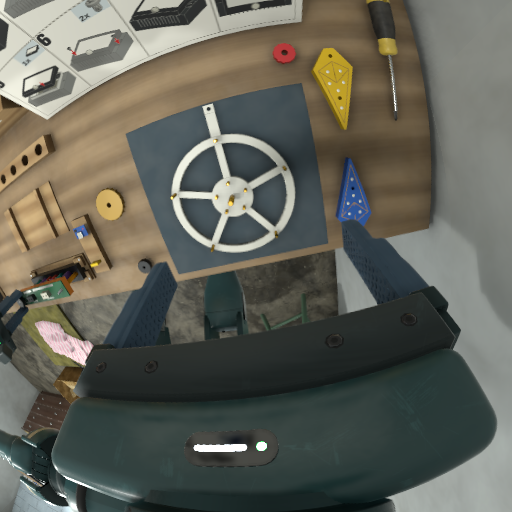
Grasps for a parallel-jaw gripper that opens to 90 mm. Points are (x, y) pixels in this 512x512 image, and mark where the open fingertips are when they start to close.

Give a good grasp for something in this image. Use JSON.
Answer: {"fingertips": [[109, 226], [114, 179]]}

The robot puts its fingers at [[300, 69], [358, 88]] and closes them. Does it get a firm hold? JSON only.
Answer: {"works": true}

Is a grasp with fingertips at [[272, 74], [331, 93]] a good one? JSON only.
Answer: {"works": false, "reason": "finger_hits_object"}

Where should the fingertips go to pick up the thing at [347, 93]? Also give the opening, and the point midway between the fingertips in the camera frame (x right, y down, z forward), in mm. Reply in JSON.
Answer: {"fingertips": [[299, 75], [358, 86]], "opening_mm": 85, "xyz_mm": [101, -238, 270]}

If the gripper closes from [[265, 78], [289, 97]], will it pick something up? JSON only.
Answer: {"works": false, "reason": "misses"}

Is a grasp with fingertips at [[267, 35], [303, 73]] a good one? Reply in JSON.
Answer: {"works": true}

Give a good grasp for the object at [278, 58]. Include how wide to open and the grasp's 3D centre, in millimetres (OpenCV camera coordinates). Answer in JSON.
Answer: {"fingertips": [[265, 48], [301, 62]], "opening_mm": 51, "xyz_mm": [36, -266, 254]}

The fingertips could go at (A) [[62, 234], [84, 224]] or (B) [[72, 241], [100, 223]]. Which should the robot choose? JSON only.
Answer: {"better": "B", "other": "finger_hits_object"}

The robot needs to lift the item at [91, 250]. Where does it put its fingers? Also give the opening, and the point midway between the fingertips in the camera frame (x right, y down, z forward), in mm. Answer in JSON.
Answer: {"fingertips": [[80, 248], [103, 240]], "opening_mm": 62, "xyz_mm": [-298, -20, 384]}

